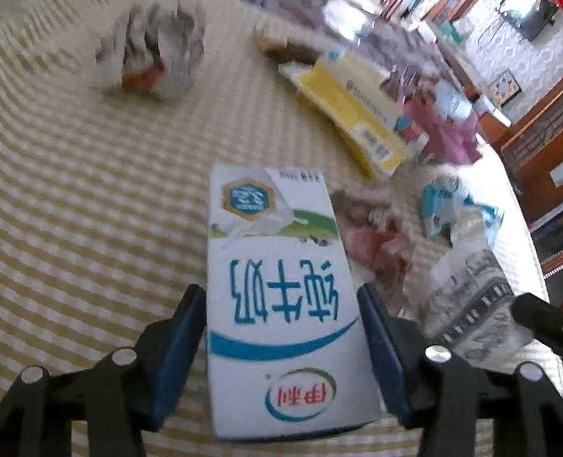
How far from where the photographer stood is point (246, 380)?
0.293 ft

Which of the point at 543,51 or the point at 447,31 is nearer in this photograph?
the point at 543,51

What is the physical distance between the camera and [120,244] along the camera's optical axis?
0.151m

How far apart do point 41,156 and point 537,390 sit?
233 millimetres

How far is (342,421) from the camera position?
3.40 inches

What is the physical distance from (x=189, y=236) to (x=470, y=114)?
0.290 meters

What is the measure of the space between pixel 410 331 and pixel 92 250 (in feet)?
0.461

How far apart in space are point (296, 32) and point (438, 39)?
11.221 feet

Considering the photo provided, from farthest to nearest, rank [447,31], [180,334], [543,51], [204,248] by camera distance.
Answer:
[447,31], [543,51], [204,248], [180,334]

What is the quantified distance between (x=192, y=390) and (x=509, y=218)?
16.45 inches

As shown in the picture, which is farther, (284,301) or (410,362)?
(284,301)

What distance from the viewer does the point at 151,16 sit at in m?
0.163

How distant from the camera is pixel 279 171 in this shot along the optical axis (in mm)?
144

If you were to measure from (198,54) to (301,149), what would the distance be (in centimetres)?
10.1

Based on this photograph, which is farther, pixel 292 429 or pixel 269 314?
pixel 269 314

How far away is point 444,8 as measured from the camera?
3.149 meters

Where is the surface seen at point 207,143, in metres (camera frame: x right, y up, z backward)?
(-0.047, 0.054, -0.206)

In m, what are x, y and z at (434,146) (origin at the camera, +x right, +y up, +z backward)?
(0.131, 0.069, -0.259)

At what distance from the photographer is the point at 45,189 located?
142 millimetres

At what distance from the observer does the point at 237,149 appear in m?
0.215

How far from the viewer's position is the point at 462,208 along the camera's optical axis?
25.6 centimetres

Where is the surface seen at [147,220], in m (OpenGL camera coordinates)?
(-0.069, 0.003, -0.163)

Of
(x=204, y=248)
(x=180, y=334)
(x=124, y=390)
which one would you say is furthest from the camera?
(x=204, y=248)
